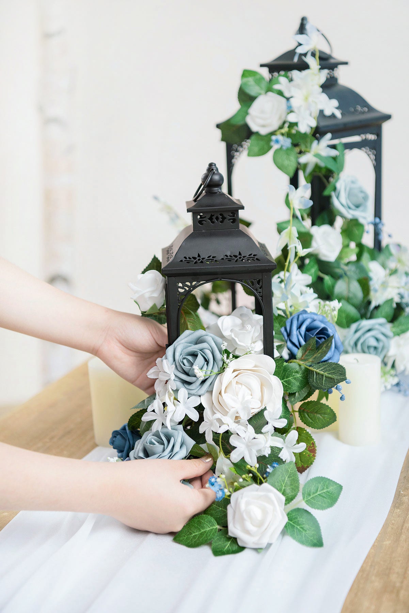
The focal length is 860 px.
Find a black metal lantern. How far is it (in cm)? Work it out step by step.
Pixel: (340, 129)
Opposite edges: (301, 19), (379, 247)
Size in the image = √((379 - 301)² + (247 - 19)²) = 241 px
Real size ≈ 28.8 cm
Distance from the camera = focal length × real size / size in the image = 860 × 28.8 / 241 = 102.8 cm
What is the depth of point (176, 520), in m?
0.764
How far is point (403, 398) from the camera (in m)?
1.033
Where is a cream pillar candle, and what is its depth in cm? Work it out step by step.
Pixel: (110, 400)
Opposite edges: (105, 364), (108, 445)
Size in the image = √((108 - 105)² + (445 - 364)²) = 81 px
Real size ≈ 9.1 cm
Distance from the camera = focal length × real size / size in the image = 860 × 9.1 / 81 = 96.6 cm
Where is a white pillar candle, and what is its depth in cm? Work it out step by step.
Pixel: (361, 399)
Opposite edges: (359, 445), (362, 353)
Size in the image = √((362 - 359)² + (445 - 353)²) = 92 px
Real size ≈ 9.8 cm
Distance from the camera = focal length × real size / size in the image = 860 × 9.8 / 92 = 91.6 cm
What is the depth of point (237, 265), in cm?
79.7
